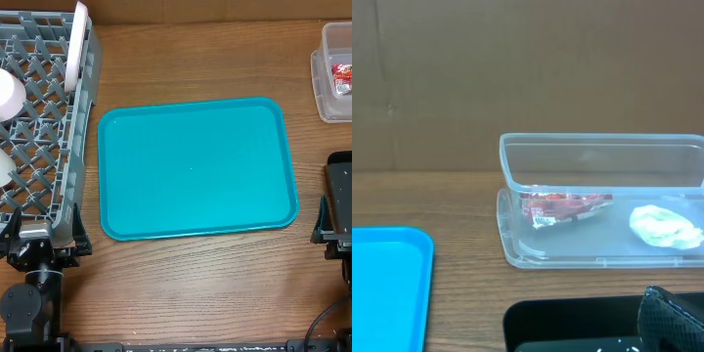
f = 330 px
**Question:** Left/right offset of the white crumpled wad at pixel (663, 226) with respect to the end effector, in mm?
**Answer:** 207mm to the right

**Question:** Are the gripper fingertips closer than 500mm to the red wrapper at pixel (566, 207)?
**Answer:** Yep

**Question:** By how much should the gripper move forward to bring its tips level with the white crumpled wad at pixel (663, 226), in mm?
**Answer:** 247mm

